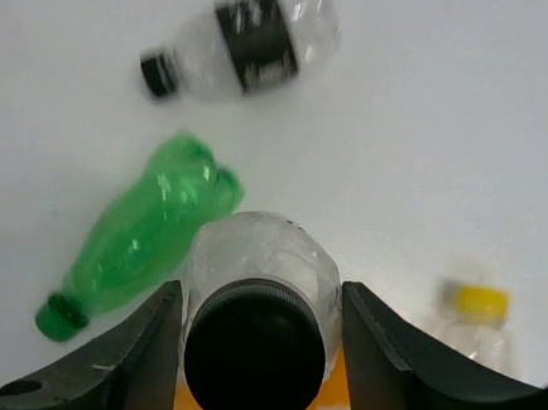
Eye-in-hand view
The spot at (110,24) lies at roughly 0.37 metres from the camera.
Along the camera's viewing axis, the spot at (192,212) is 0.29 metres out.
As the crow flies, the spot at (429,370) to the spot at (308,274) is 0.06 metres.
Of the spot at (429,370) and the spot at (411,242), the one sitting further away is the spot at (411,242).
